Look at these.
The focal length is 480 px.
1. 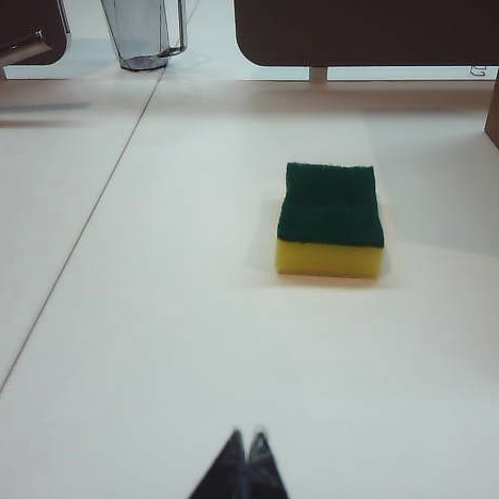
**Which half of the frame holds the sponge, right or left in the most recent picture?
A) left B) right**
B)

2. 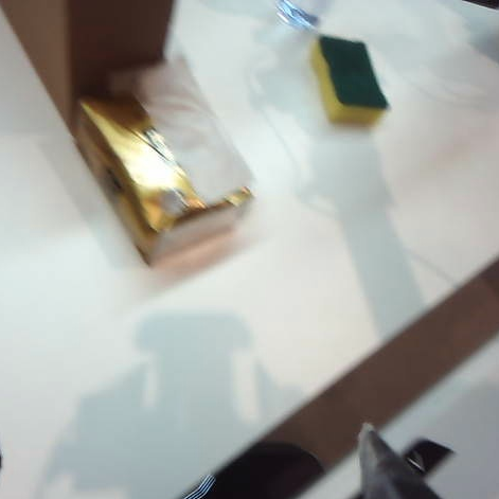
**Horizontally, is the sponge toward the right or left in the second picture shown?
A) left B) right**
B)

